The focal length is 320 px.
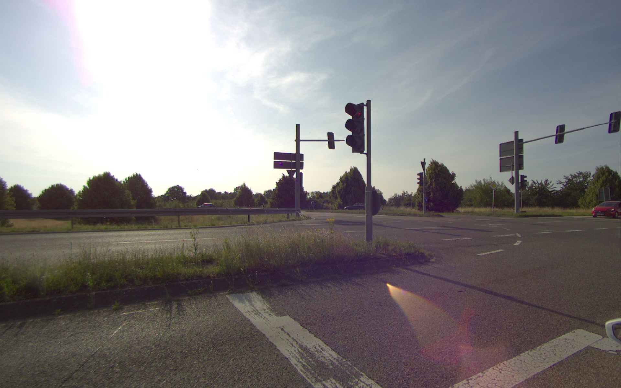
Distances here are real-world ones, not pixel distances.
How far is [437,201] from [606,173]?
32100 mm

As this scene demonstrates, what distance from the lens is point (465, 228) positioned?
48.2 ft

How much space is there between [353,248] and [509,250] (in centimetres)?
496

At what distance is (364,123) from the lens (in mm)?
7869

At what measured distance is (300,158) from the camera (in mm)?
26273

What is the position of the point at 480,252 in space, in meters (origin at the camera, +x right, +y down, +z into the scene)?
(4.49, 1.44, 8.55)

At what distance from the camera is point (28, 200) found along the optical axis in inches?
3022

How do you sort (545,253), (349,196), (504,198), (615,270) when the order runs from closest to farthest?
(615,270) < (545,253) < (349,196) < (504,198)

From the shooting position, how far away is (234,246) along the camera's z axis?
6.10 m

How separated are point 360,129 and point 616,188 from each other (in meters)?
64.3

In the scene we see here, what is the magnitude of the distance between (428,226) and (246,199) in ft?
212

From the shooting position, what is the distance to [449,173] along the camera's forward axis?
153ft

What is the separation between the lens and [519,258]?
777 cm

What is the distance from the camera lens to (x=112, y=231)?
11.4 meters

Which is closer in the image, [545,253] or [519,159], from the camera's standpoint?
[545,253]

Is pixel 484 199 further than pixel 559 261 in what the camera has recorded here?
Yes

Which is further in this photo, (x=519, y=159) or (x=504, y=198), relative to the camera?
(x=504, y=198)

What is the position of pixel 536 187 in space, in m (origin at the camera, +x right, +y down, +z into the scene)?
(47.78, -1.81, 68.18)

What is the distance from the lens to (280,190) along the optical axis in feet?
215

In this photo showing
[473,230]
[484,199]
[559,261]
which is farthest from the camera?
[484,199]

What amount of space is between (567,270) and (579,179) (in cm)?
7930

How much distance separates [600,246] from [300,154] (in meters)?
19.9

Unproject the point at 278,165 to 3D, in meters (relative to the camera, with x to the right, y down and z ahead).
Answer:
(-2.77, -2.40, 25.92)
